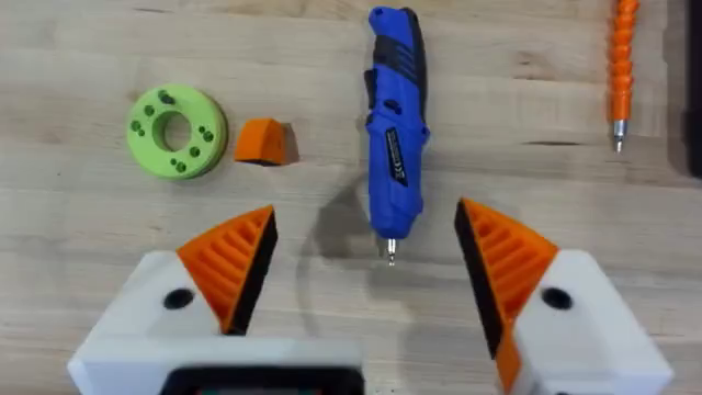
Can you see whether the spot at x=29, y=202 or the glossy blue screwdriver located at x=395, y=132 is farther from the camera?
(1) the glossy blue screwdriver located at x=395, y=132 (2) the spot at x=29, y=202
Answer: (2) the spot at x=29, y=202
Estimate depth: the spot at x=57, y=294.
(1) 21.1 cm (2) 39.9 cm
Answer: (2) 39.9 cm
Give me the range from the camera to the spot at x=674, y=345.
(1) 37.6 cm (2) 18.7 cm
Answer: (1) 37.6 cm
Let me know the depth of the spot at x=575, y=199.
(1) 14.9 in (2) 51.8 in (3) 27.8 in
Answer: (1) 14.9 in
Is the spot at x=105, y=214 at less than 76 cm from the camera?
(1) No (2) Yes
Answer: (2) Yes
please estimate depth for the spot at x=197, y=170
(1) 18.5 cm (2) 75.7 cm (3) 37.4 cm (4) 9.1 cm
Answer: (3) 37.4 cm
